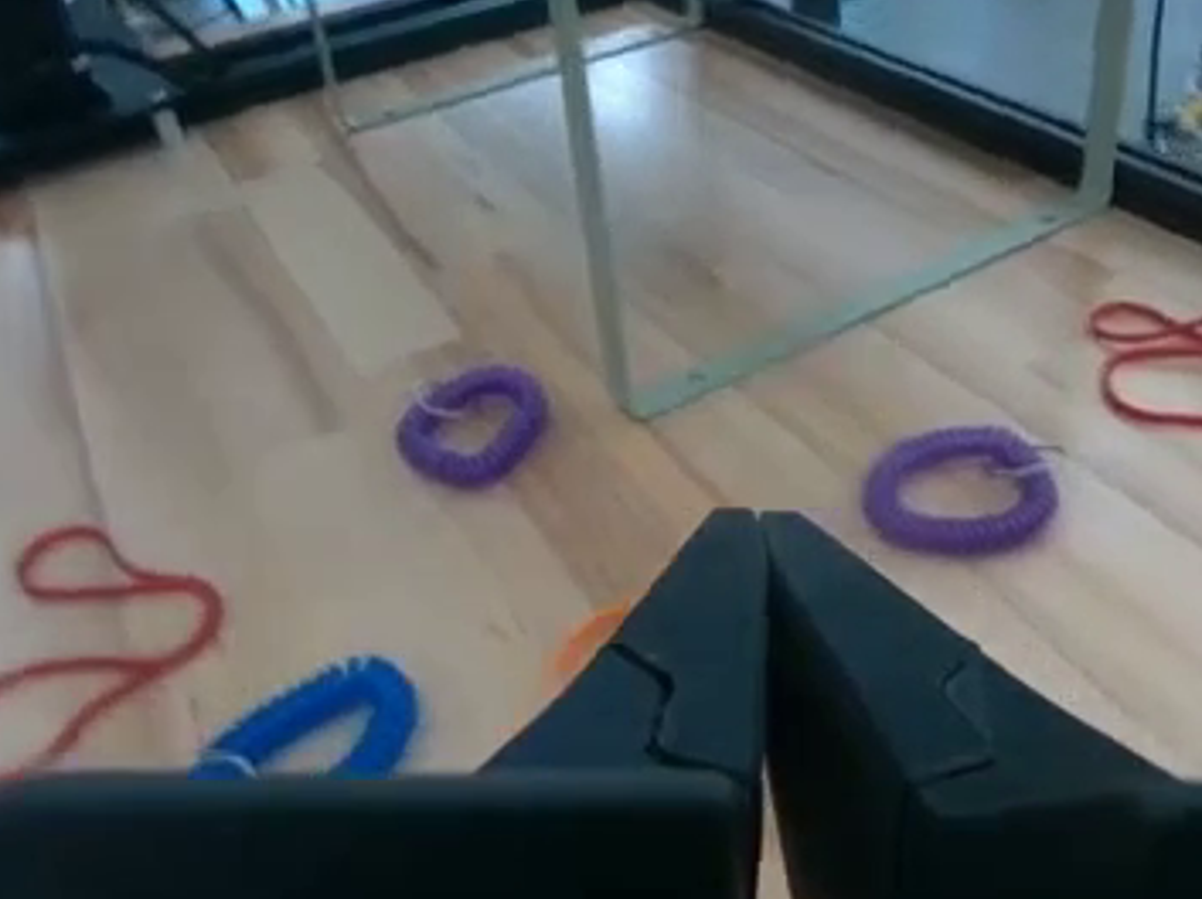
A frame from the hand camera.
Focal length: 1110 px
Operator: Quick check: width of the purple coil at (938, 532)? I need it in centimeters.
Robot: Maybe 5.3 cm.
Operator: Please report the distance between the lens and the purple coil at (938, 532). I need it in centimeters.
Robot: That's 30.0 cm.
